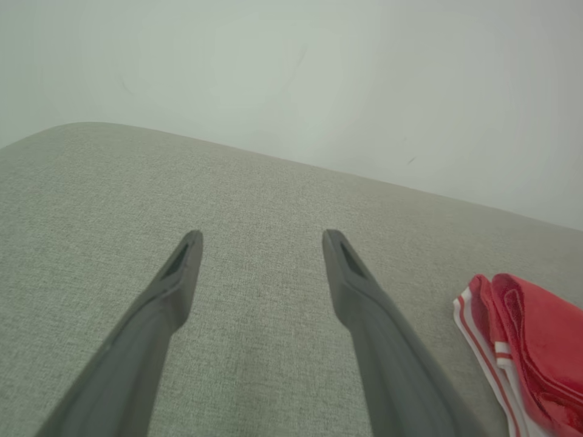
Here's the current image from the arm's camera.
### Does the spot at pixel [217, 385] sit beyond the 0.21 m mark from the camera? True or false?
false

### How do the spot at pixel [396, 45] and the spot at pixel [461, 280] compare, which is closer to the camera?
spot at pixel [461, 280]

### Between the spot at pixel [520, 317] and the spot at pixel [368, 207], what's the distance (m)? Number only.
0.183

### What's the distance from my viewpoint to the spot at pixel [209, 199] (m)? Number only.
0.287

